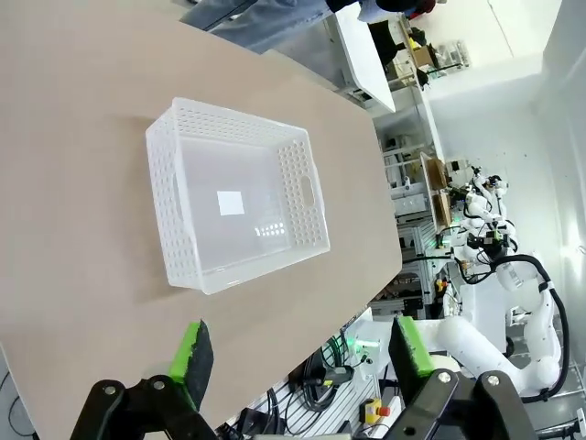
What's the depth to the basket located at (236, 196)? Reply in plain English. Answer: Looking through the camera, the basket located at (236, 196) is about 497 mm away.
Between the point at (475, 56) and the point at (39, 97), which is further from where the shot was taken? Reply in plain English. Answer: Comparing the point at (39, 97) with the point at (475, 56), the object at greater depth is the point at (475, 56).
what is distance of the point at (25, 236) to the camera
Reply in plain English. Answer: In this image, the depth of the point at (25, 236) is roughly 238 mm.
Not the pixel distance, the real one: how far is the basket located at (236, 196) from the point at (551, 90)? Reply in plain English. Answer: Measured in 3D, the distance from the basket located at (236, 196) to the point at (551, 90) is 3636 mm.
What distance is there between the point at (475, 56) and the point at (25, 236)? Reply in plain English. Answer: The direct distance between the point at (475, 56) and the point at (25, 236) works out to 4007 mm.
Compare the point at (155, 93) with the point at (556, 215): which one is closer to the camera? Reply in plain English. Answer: Comparing the point at (155, 93) and the point at (556, 215), the smaller distance from the camera belongs to the point at (155, 93).
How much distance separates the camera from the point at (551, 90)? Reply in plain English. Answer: The range from the camera to the point at (551, 90) is 2472 mm.
